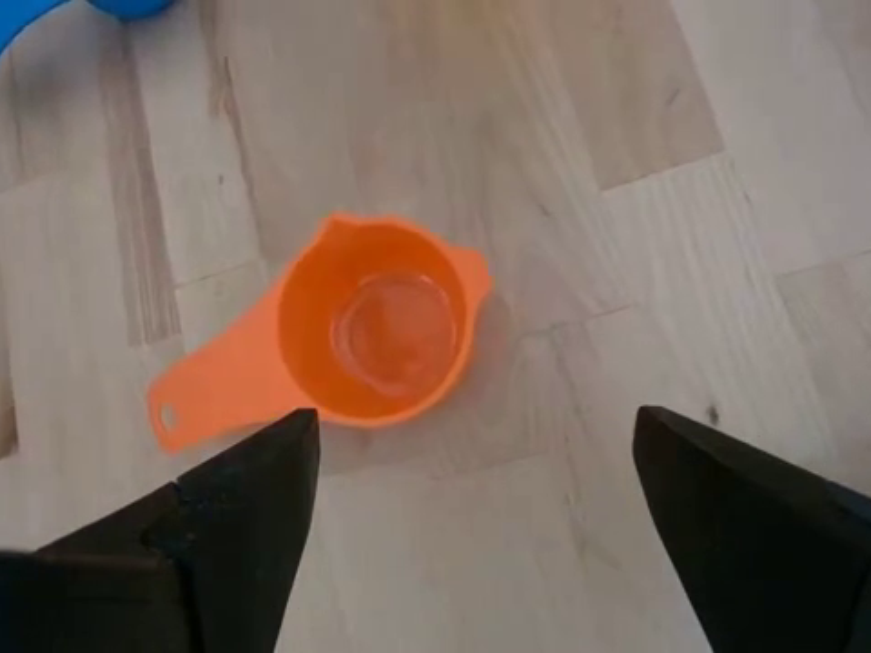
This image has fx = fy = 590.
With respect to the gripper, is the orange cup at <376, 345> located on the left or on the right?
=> Left.
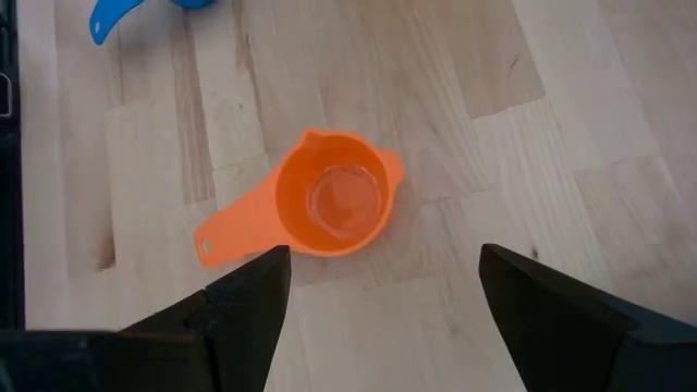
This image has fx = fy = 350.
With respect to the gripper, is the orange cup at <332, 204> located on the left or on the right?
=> Left.
